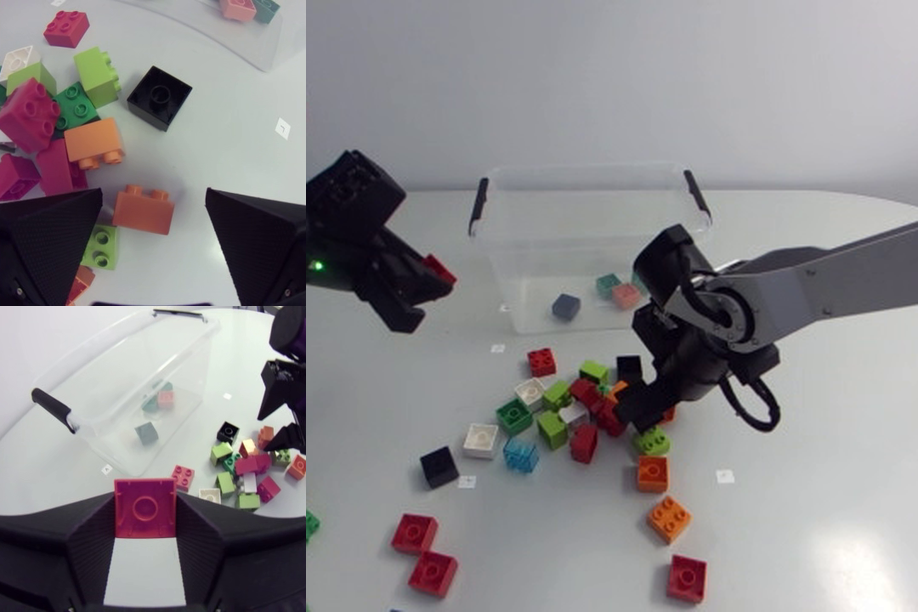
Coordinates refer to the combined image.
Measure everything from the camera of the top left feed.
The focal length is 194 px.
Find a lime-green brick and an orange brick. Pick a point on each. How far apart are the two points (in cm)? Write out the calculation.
Lime-green brick: at (97, 75), depth ≈ 11.3 cm
Orange brick: at (144, 210), depth ≈ 9.9 cm
Offset across the image ≈ 8.5 cm
Depth offset = 11.3 − 9.9 = 1.4 cm
Total distance = √(offset across the image² + depth offset²) = √(8.5² + 1.4²) = 8.6 cm
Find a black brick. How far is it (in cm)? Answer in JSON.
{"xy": [158, 95], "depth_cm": 12.8}
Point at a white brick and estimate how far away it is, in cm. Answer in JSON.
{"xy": [19, 62], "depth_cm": 12.4}
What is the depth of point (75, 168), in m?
0.111
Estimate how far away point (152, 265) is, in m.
0.121
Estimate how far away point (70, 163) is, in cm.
10.6
